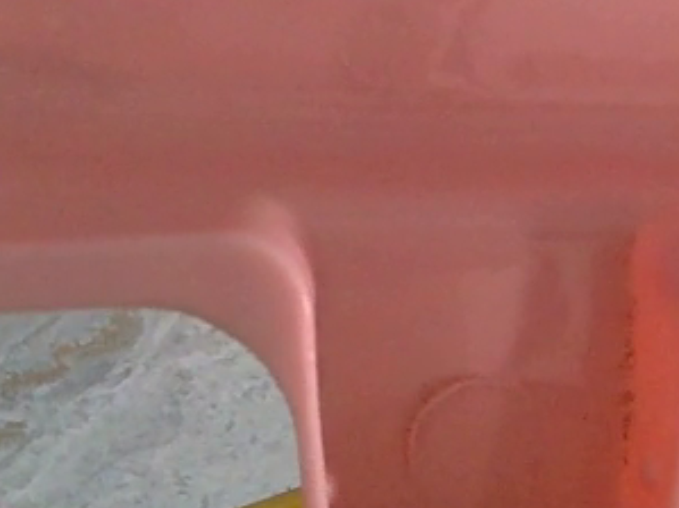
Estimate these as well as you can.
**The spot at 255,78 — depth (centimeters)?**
8.3 centimeters

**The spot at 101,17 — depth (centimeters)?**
8.3 centimeters

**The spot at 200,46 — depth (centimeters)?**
8.3 centimeters

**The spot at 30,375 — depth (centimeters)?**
17.7 centimeters

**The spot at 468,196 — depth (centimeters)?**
5.8 centimeters

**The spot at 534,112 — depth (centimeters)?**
7.9 centimeters

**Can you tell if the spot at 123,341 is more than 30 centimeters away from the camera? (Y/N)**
N

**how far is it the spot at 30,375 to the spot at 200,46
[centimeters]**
11.2 centimeters

